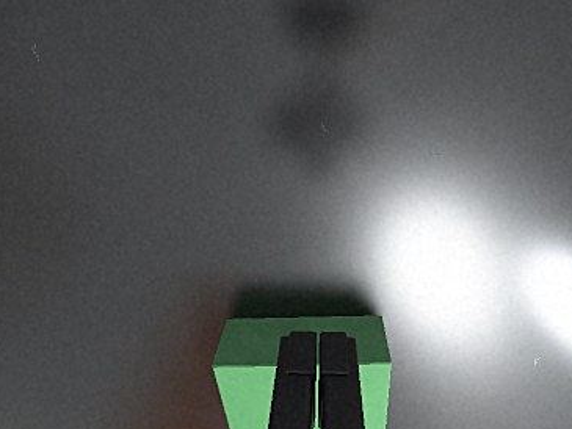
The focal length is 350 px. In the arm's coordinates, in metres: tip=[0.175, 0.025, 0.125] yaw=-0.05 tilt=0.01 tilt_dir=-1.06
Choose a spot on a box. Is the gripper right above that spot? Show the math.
Box: at (256, 371)
Where the gripper would land: (319, 222)
Error right in the image ~ -0.033 m
Error up in the image ~ -0.075 m
Image right, in the arm's axes = (cos(yaw), sin(yaw)) = (cos(-0.05), sin(-0.05)) = (0.999, -0.050)
Image up, in the arm's axes = (-sin(yaw), cos(yaw)) = (0.050, 0.999)
Move = error right * image right + error up * image up = -0.033 * (0.999, -0.050) + (-0.075) * (0.050, 0.999) = (-0.037, -0.073) m
Target = tip + move = (0.175, 0.025) + (-0.037, -0.073) = (0.138, -0.048) m
Length of the move = sqrt((-0.037)**2 + (-0.073)**2) = 0.082 m
Lined up (within 0.02 m)? 0.082 >= 0.02, so no
